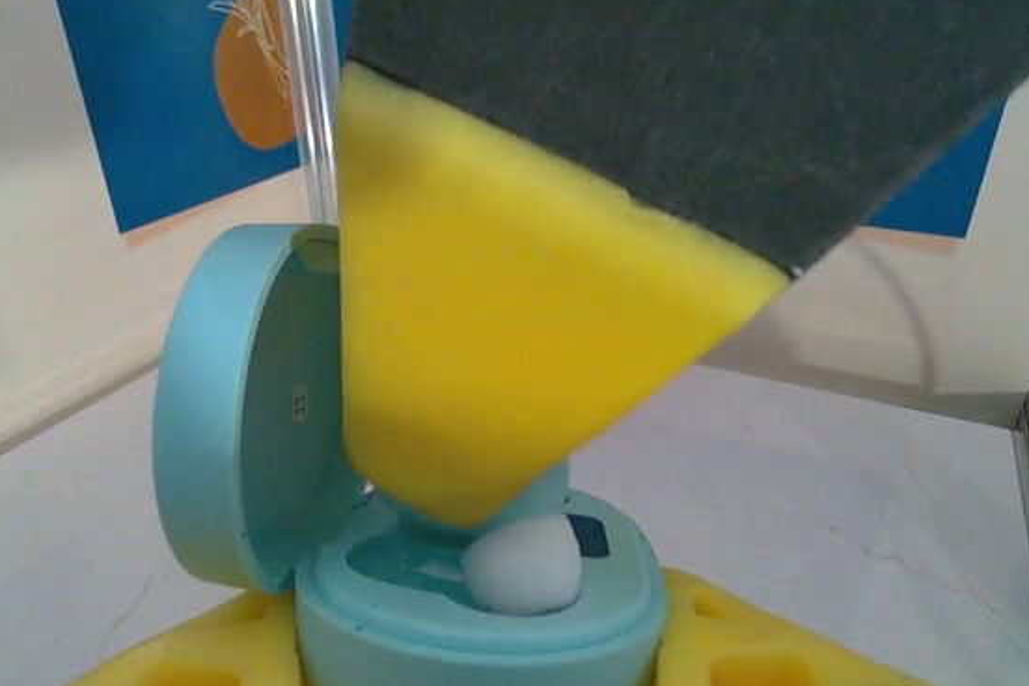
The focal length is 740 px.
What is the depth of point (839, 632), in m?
0.405
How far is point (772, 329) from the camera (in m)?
0.702
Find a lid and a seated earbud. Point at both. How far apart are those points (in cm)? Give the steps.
Lid: pixel (258, 481), depth ≈ 7.7 cm
Seated earbud: pixel (522, 569), depth ≈ 6.7 cm
Gap across the image ≈ 2.8 cm
Depth gap = 7.7 − 6.7 = 1.0 cm
Straight-line distance = √(gap across the image² + depth gap²) = √(2.8² + 1.0²) = 3.0 cm
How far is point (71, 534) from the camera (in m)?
0.497
